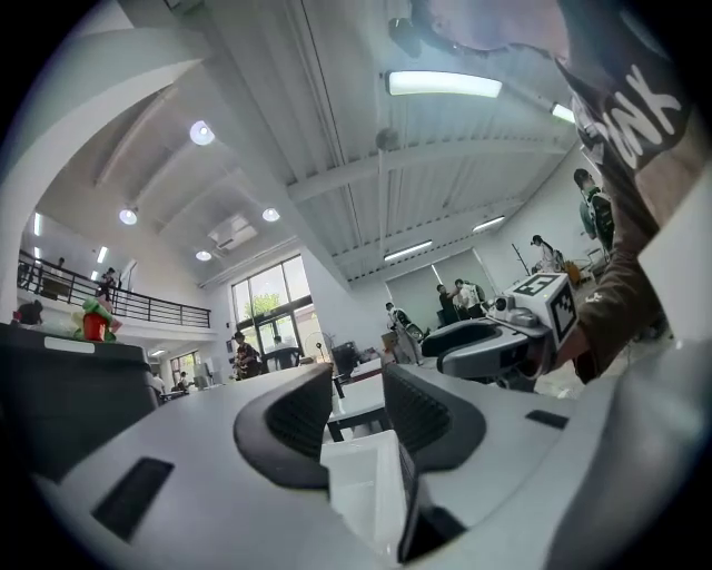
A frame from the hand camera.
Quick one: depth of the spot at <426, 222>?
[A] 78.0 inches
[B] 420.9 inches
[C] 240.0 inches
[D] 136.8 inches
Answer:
[D] 136.8 inches
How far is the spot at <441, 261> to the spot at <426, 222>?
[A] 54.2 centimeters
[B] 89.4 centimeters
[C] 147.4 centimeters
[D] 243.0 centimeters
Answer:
[D] 243.0 centimeters
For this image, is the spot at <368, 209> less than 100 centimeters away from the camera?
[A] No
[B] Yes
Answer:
[A] No
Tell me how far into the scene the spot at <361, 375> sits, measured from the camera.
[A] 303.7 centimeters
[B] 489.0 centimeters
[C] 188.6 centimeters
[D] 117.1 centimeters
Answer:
[C] 188.6 centimeters
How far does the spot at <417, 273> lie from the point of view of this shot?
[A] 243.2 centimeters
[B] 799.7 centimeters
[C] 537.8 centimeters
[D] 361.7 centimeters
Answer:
[C] 537.8 centimeters
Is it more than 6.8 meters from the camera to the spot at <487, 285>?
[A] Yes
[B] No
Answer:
[B] No
